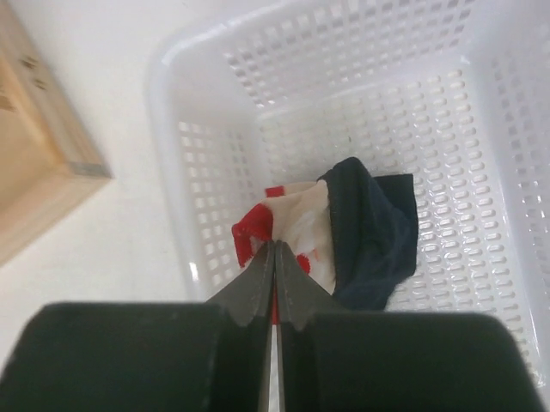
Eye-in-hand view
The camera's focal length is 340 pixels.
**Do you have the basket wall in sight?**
Yes.

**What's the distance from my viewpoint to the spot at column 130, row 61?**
342mm.

